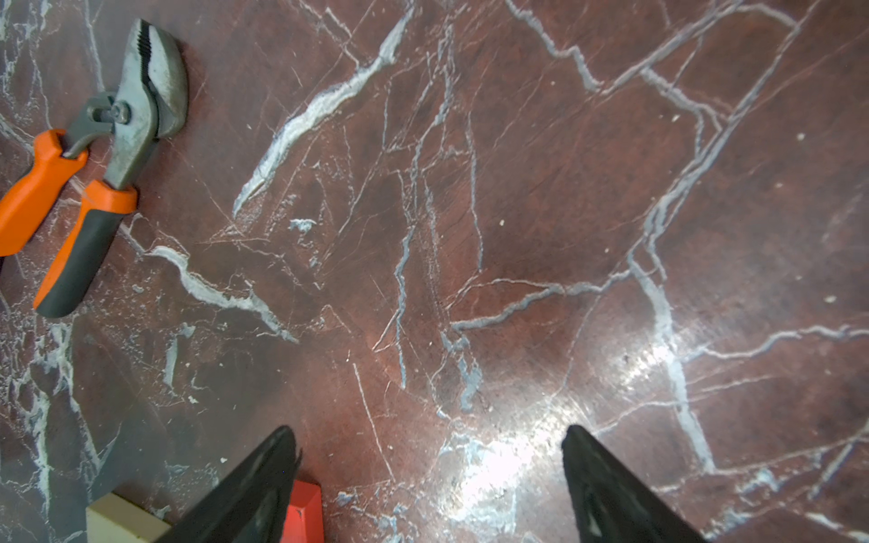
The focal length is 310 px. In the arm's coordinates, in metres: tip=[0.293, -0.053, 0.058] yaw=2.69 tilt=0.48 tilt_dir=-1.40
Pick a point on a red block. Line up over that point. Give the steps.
Red block: at (305, 512)
Going straight down, the gripper lands at: (460, 376)
Offset right in the picture ≈ -0.082 m
Offset up in the picture ≈ -0.079 m
Picture right, in the arm's axes = (cos(yaw), sin(yaw)) = (cos(2.69), sin(2.69)) = (-0.900, 0.436)
Picture up, in the arm's axes = (-sin(yaw), cos(yaw)) = (-0.436, -0.900)
Move = offset right × picture right + offset up × picture up = -0.082 × (-0.900, 0.436) + (-0.079) × (-0.436, -0.900) = (0.108, 0.035) m
Target = tip + move = (0.293, -0.053) + (0.108, 0.035) = (0.401, -0.018) m
Distance to move = √(0.108² + 0.035²) = 0.114 m
Lined up to begin with (within 0.02 m)? 0.114 ≥ 0.02, so no
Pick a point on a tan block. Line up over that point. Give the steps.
Tan block: at (124, 522)
Going straight down, the gripper lands at: (460, 376)
Offset right in the picture ≈ -0.233 m
Offset up in the picture ≈ -0.126 m
Picture right, in the arm's axes = (cos(yaw), sin(yaw)) = (cos(2.69), sin(2.69)) = (-0.900, 0.436)
Picture up, in the arm's axes = (-sin(yaw), cos(yaw)) = (-0.436, -0.900)
Move = offset right × picture right + offset up × picture up = -0.233 × (-0.900, 0.436) + (-0.126) × (-0.436, -0.900) = (0.265, 0.012) m
Target = tip + move = (0.293, -0.053) + (0.265, 0.012) = (0.558, -0.041) m
Distance to move = √(0.265² + 0.012²) = 0.265 m
Lined up to begin with (within 0.02 m)? 0.265 ≥ 0.02, so no
